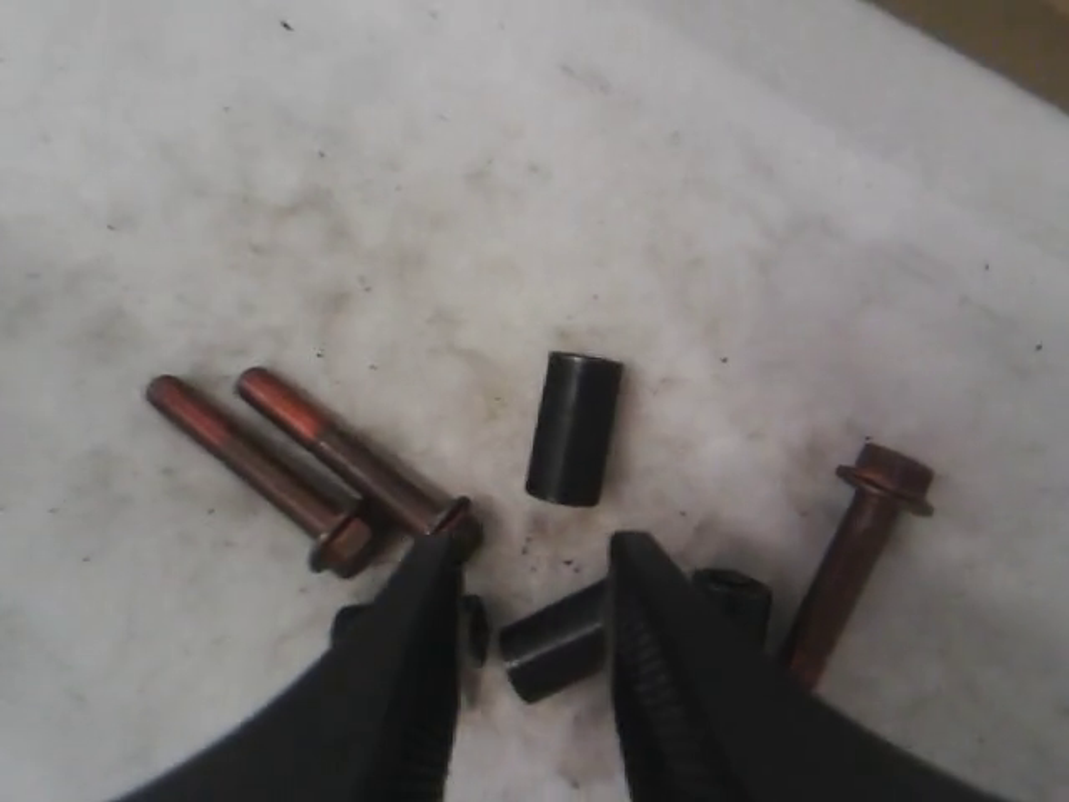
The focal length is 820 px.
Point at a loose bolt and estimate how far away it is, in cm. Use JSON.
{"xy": [852, 553], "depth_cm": 17.5}
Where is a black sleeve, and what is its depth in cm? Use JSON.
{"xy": [560, 642], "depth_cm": 18.1}
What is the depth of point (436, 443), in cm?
20.4
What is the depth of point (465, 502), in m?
0.20
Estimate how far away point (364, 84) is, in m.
0.21
